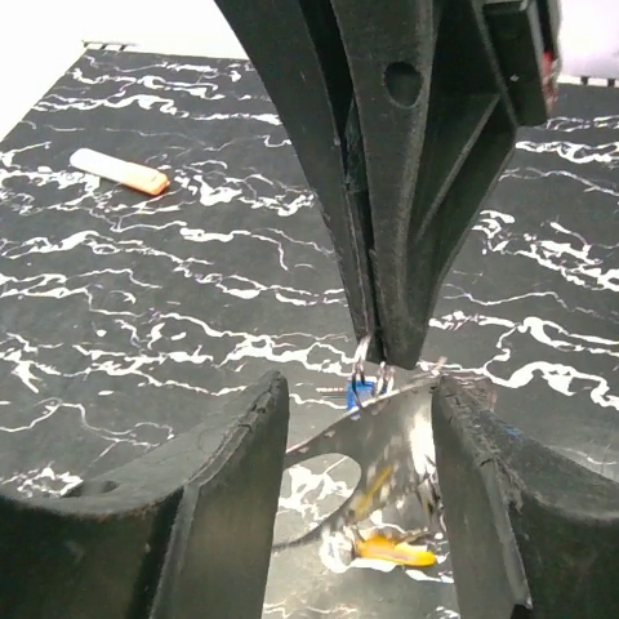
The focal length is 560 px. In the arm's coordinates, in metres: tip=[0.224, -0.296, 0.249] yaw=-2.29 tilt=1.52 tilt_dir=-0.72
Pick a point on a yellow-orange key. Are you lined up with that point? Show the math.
Yellow-orange key: at (397, 552)
Where the gripper would land if lowered vertically: (380, 577)
Offset right in the picture ≈ 0.010 m
Offset up in the picture ≈ 0.013 m
Picture right, in the arm's axes = (cos(yaw), sin(yaw)) = (cos(-2.29), sin(-2.29)) = (-0.659, -0.752)
Picture up, in the arm's axes = (-sin(yaw), cos(yaw)) = (0.752, -0.659)
Move = offset right * picture right + offset up * picture up = 0.010 * (-0.659, -0.752) + 0.013 * (0.752, -0.659) = (0.003, -0.016) m
Goal = tip + move = (0.224, -0.296) + (0.003, -0.016) = (0.227, -0.312) m
Distance to move = sqrt(0.003^2 + (-0.016)^2) = 0.016 m
Lined up (within 0.02 m)? 0.016 < 0.02, so yes
